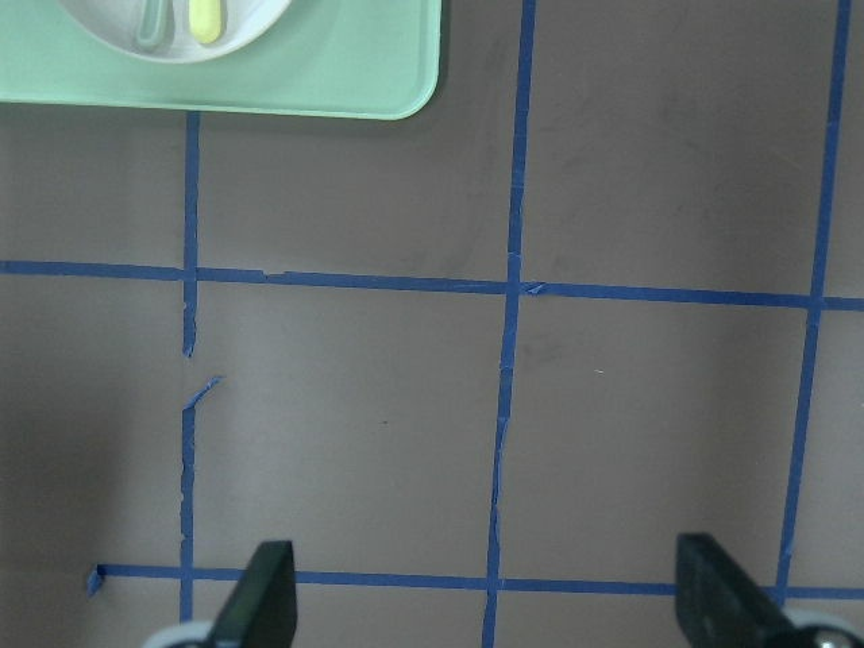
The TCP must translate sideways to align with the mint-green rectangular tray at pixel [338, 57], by 85 mm to the left.
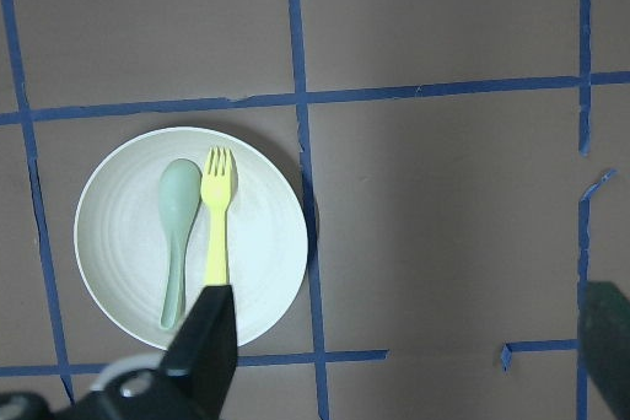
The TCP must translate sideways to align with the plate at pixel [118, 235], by 234 mm to the left.
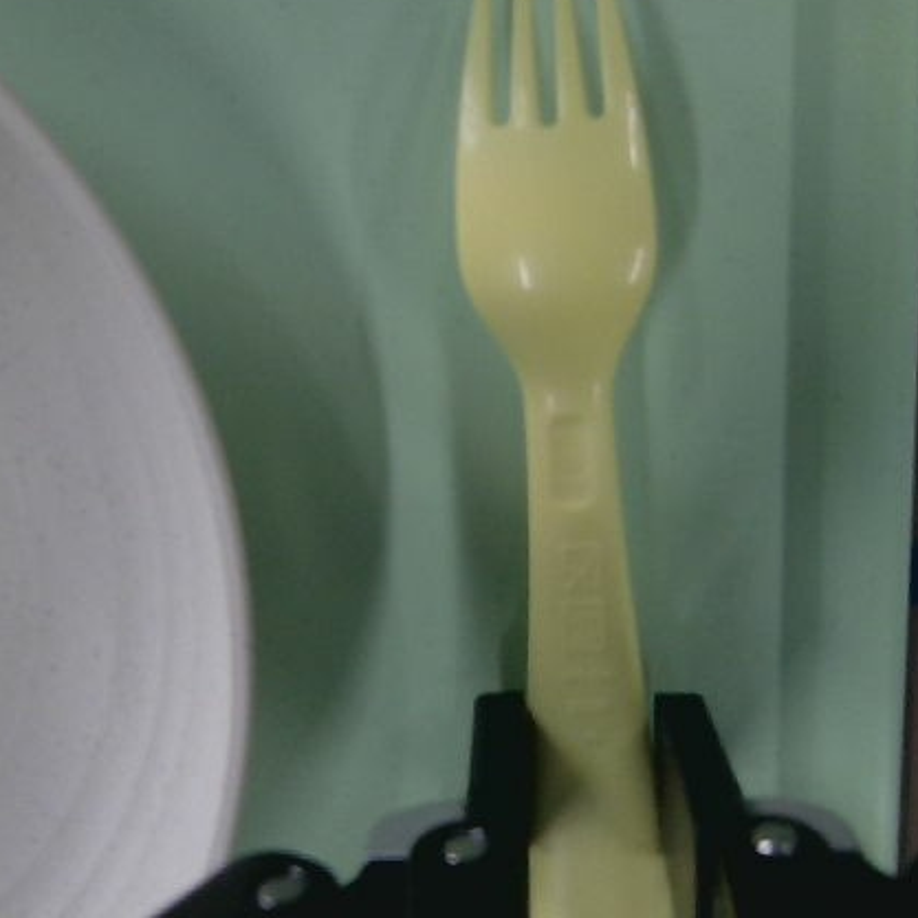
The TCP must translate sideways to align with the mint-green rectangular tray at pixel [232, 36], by 51 mm to the left.
